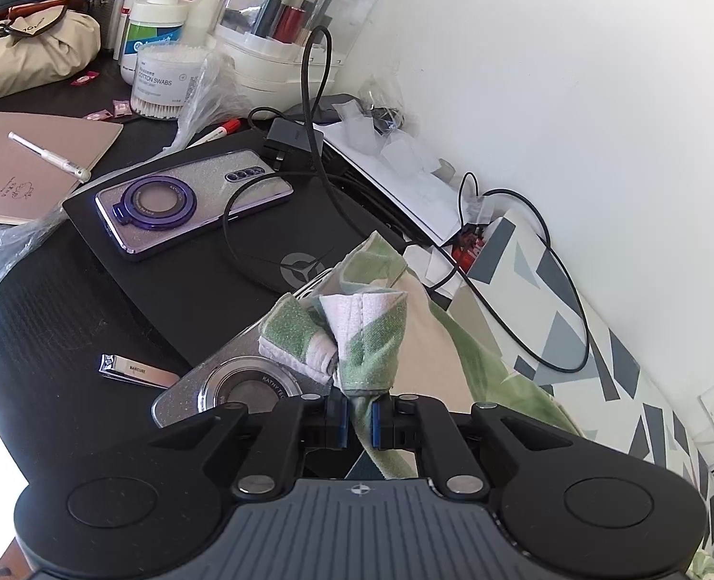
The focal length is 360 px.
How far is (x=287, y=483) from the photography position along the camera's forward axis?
0.060 metres

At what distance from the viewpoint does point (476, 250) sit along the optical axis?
40.8 cm

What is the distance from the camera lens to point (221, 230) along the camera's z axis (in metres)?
0.259

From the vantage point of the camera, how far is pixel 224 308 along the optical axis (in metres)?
0.225

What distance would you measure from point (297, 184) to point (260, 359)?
0.649ft

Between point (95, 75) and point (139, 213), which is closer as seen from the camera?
point (139, 213)

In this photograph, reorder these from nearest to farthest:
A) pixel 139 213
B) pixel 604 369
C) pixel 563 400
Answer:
1. pixel 139 213
2. pixel 563 400
3. pixel 604 369

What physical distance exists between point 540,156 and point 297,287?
15.98 inches

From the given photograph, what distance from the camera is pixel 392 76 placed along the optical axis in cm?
47.7

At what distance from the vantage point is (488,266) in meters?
0.396

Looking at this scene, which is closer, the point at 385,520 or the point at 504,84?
the point at 385,520

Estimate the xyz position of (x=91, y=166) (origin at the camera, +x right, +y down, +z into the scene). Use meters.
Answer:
(-0.256, -0.120, 0.258)

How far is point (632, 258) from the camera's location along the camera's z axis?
0.432m

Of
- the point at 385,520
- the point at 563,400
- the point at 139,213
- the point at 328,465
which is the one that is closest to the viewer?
the point at 385,520

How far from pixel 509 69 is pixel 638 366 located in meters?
0.534

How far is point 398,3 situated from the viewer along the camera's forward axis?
40.4cm

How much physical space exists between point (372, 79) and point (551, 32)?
0.286 metres

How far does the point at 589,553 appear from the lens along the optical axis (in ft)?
0.114

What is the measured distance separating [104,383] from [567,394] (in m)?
0.425

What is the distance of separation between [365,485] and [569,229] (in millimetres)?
538

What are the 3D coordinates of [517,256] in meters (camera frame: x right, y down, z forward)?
(0.211, -0.045, 0.435)

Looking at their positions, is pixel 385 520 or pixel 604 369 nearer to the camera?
pixel 385 520

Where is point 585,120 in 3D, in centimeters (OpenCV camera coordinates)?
(31.6, -23.8, 37.9)
